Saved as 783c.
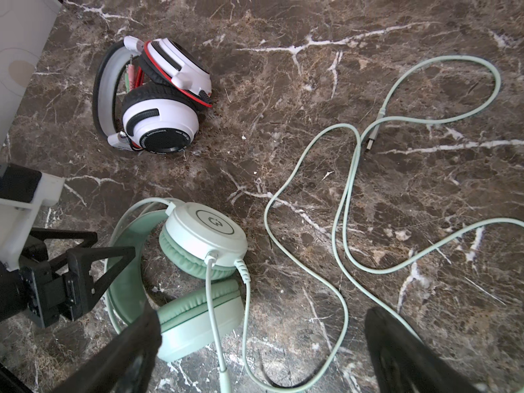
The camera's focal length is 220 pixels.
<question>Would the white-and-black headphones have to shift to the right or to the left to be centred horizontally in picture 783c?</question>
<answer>right</answer>
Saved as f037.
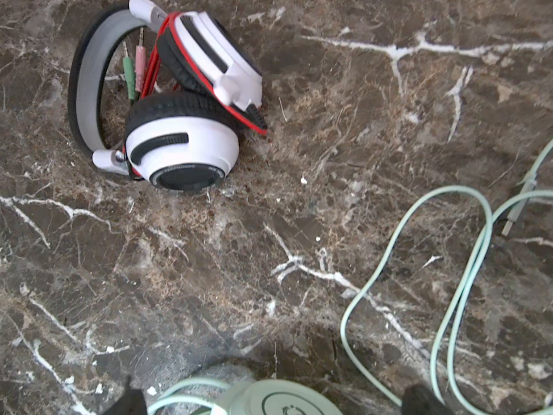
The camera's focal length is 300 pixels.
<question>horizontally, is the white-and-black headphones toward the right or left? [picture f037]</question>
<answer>left</answer>
